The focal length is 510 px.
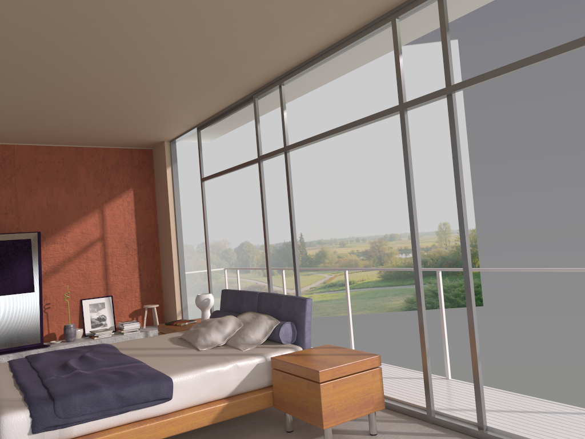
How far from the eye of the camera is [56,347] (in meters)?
6.86

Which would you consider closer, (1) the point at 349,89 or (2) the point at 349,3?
(2) the point at 349,3

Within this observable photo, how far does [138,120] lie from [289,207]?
263 cm

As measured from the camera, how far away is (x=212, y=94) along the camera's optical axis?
572cm

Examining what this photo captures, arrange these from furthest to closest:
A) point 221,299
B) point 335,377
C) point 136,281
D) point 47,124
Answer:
point 136,281
point 47,124
point 221,299
point 335,377

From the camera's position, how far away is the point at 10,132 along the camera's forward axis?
6653 mm

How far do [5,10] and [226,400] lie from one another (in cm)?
313

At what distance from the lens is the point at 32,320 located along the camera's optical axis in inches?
269

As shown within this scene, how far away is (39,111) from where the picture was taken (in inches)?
229

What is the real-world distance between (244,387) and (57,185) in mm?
5182

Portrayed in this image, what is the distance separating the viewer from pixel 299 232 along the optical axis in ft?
80.9

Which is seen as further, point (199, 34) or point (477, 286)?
point (477, 286)

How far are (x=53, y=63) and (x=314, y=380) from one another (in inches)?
137

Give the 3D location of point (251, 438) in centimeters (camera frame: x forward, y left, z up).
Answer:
(378, 31, -163)

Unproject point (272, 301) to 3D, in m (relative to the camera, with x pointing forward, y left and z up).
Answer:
(4.79, 0.19, -0.77)

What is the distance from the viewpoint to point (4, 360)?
21.4ft

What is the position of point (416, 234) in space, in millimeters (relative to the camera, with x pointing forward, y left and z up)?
(3838, -941, -110)

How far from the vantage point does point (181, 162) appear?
25.4 metres

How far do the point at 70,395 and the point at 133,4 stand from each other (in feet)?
8.63

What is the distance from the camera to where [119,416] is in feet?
11.0

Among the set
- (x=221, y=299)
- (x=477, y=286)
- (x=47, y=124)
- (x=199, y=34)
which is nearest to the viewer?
(x=199, y=34)

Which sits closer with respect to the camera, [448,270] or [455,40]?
[448,270]

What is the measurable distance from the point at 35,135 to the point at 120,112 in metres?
1.65
